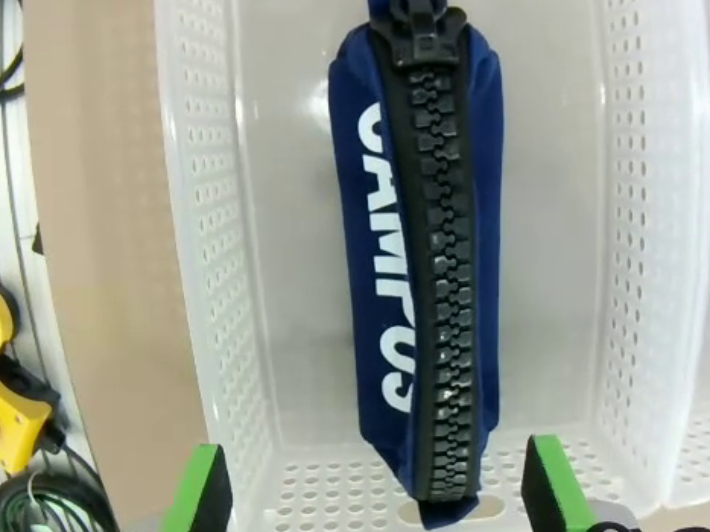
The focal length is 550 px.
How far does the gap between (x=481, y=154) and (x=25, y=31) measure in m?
0.257

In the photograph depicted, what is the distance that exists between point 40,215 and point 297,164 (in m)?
0.151

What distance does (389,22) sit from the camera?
0.613ft

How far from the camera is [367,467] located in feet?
0.937

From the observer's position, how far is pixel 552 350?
28.9 centimetres

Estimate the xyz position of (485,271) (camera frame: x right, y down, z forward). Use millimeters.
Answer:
(59, 2, 246)

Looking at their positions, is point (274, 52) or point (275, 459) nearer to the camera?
point (274, 52)

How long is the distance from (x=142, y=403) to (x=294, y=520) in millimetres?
117

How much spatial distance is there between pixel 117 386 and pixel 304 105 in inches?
7.54

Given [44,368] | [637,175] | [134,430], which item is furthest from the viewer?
[44,368]

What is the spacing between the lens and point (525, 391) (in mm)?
294

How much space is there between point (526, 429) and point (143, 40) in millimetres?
300

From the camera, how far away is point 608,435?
10.90 inches

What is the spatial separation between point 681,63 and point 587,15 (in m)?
0.071

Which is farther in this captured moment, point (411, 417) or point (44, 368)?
point (44, 368)

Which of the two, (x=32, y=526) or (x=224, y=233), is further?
(x=32, y=526)

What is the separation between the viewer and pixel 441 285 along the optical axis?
0.602ft

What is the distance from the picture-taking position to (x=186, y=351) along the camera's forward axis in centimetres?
29.4

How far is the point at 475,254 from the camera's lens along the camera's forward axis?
183mm

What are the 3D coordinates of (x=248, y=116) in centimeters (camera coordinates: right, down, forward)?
(-5.3, -7.4, 26.4)

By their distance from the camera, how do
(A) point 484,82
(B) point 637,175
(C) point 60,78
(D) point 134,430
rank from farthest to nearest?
(D) point 134,430 → (C) point 60,78 → (B) point 637,175 → (A) point 484,82

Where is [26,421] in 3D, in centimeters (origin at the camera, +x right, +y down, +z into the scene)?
(-27.9, 12.8, 39.8)

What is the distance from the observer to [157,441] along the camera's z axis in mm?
307
